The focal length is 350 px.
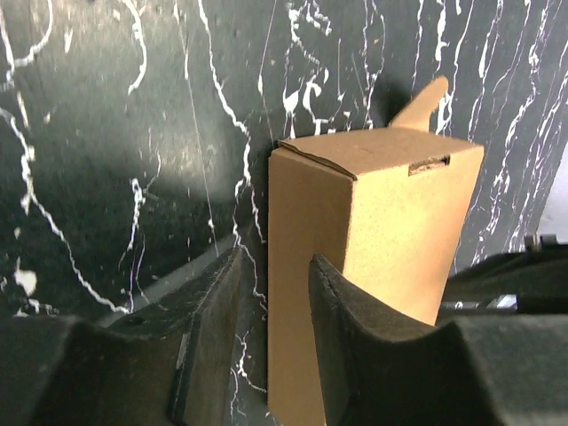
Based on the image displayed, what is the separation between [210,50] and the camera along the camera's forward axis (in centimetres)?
12.7

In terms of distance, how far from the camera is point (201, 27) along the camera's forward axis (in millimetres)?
123

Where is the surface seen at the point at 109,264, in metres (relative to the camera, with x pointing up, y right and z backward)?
(-0.019, -0.064, -0.131)

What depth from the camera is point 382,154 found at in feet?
0.502

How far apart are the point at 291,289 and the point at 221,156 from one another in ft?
0.241

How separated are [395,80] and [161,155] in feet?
0.478

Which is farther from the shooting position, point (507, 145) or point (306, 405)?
point (507, 145)

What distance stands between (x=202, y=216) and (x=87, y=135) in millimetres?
55

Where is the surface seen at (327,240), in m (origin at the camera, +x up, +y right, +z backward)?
(-0.011, 0.021, -0.147)

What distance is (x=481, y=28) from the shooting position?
0.245 metres

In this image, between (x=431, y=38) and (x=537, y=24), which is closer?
(x=431, y=38)

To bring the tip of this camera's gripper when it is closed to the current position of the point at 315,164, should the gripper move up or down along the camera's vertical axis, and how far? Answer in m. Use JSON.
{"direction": "up", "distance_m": 0.040}

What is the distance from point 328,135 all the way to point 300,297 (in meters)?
0.082

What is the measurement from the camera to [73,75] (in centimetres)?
10.4

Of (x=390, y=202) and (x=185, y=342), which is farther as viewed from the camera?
(x=390, y=202)

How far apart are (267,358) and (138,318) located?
0.158m

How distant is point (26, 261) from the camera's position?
0.112m

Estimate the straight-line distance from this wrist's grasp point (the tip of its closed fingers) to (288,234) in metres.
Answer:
0.020

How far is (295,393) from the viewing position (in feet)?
0.638

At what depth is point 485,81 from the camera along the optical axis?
0.911 ft

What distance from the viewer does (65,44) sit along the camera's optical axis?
0.100m

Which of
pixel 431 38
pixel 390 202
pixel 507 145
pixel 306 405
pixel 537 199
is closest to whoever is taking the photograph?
pixel 390 202

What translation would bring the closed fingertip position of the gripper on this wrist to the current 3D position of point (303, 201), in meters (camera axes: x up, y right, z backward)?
(0.025, 0.013, -0.003)

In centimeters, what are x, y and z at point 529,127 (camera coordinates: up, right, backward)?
(9.9, 28.2, -38.5)

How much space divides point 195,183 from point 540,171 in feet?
1.721

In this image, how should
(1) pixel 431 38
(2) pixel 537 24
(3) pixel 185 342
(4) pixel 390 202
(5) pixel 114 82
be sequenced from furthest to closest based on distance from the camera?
(2) pixel 537 24 > (1) pixel 431 38 > (4) pixel 390 202 > (5) pixel 114 82 > (3) pixel 185 342

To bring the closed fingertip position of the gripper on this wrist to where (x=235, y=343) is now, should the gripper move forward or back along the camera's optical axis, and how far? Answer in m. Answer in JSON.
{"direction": "forward", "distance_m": 0.043}
